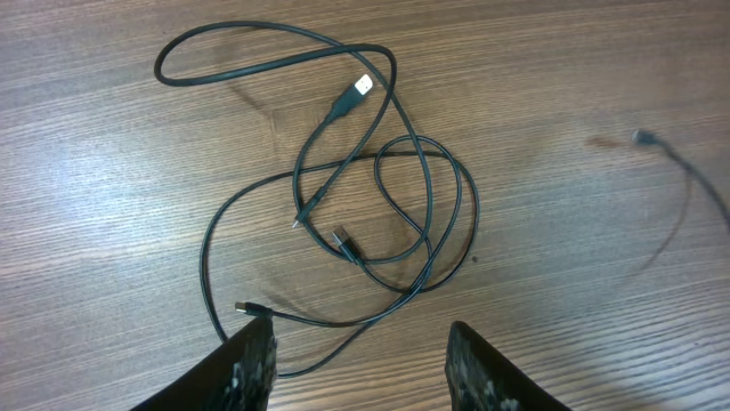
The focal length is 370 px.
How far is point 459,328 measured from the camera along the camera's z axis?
87 mm

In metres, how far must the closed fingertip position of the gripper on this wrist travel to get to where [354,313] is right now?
0.225

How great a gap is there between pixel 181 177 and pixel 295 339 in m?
0.162

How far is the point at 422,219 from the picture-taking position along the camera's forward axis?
31.9 centimetres

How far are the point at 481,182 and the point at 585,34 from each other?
17.0 centimetres

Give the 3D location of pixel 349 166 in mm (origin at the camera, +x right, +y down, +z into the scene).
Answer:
(-13, -34, 312)

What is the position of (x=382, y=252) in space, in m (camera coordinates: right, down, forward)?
(0.015, 0.039, 0.315)

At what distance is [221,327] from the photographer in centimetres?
30.0

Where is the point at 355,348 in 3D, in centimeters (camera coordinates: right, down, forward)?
(-0.9, 12.0, 31.3)

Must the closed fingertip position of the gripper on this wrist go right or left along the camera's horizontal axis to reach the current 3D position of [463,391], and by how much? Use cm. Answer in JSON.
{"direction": "right", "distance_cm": 2.3}

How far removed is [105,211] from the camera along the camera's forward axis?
290 millimetres

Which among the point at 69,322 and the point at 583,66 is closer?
the point at 69,322

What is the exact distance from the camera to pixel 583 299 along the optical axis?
337 millimetres

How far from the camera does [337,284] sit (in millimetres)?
311

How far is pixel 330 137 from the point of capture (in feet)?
1.019

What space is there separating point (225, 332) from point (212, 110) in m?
0.181

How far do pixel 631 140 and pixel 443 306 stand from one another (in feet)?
0.771

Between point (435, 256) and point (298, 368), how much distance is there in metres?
0.147

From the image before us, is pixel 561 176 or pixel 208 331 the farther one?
pixel 561 176

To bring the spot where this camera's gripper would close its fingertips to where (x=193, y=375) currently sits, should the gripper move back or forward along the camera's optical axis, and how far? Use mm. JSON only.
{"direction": "back", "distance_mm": 32}

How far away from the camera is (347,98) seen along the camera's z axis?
0.995 ft

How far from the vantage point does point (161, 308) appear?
295 mm

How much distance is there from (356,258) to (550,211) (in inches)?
7.12

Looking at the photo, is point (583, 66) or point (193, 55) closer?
point (193, 55)

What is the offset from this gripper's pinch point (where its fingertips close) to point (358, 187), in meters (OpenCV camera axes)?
(-0.005, -0.049, 0.218)
